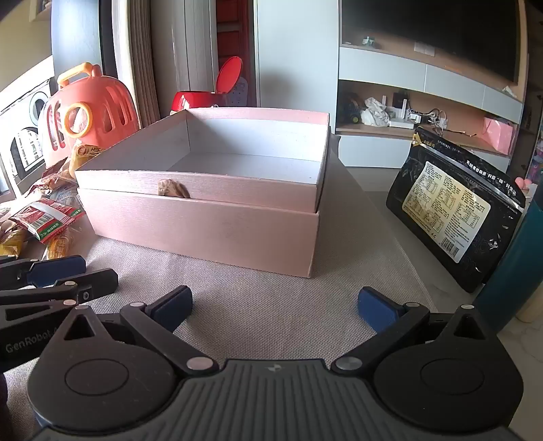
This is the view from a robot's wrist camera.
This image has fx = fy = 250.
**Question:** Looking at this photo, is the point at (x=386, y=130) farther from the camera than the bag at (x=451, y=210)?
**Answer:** yes

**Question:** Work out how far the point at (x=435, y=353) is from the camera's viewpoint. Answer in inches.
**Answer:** about 2.0 in

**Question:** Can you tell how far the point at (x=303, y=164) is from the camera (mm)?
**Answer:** about 307 mm

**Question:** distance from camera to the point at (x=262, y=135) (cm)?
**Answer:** about 31.1 cm

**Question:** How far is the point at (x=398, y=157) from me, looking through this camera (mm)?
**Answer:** about 1510 mm

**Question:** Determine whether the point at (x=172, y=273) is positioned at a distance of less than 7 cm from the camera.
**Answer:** no

